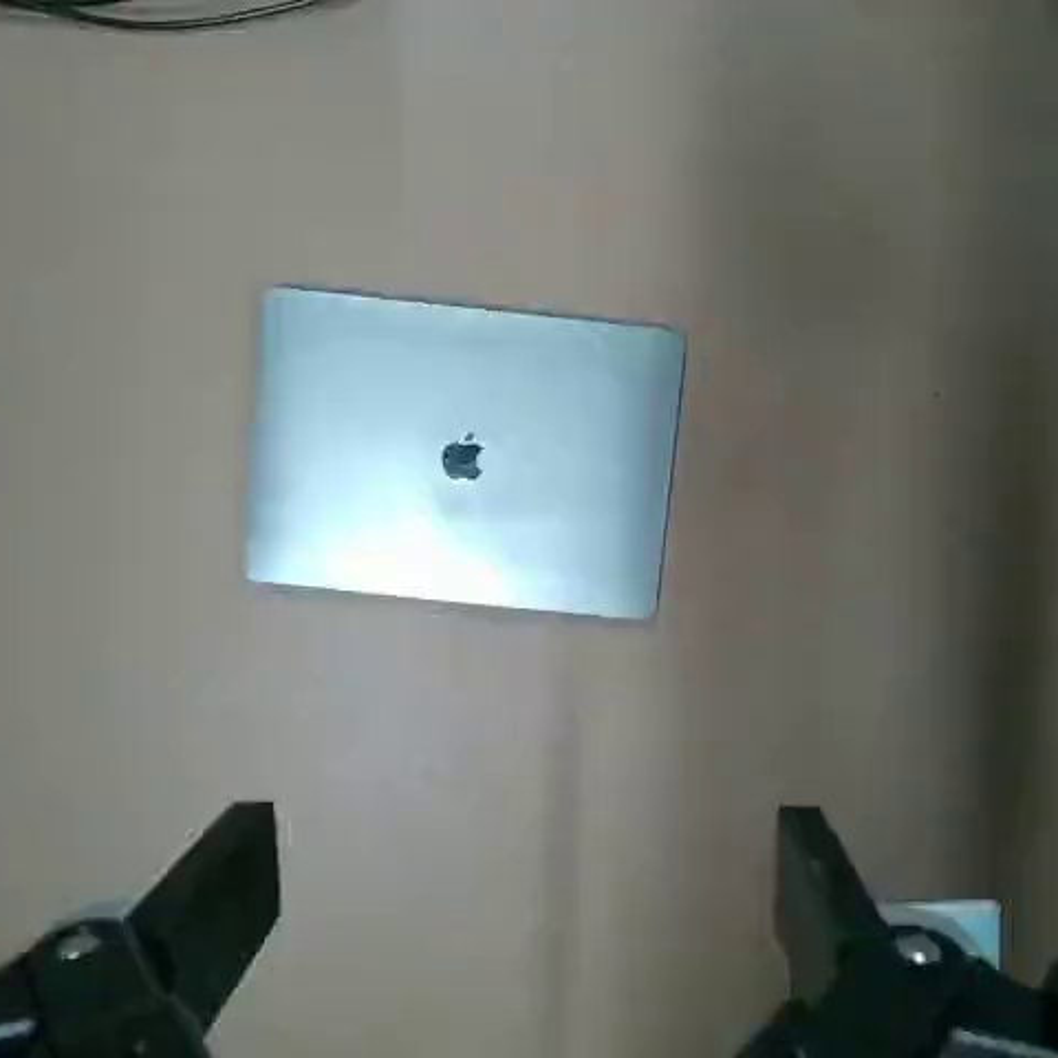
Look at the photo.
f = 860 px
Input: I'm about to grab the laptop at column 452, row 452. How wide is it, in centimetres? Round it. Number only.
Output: 21
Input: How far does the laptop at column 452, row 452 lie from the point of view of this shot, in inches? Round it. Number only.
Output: 25
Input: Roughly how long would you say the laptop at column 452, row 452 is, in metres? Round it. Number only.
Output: 0.31
